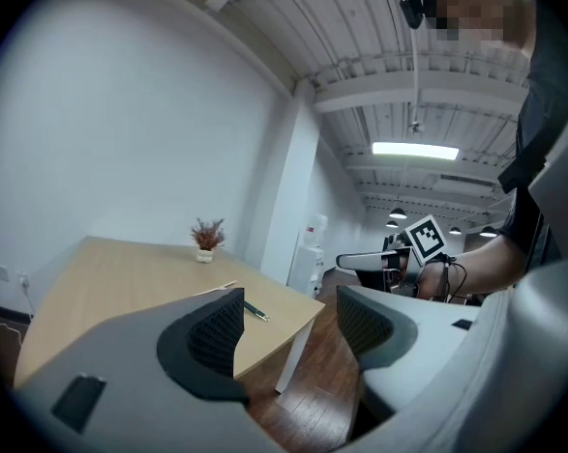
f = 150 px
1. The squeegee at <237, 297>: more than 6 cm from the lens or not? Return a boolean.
true
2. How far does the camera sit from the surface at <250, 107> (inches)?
44.5 in
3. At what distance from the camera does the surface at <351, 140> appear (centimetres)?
239.0 cm
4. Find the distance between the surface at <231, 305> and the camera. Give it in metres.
0.078 m
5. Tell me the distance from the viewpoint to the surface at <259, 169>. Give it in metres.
1.399 m
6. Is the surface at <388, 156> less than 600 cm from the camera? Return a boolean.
true
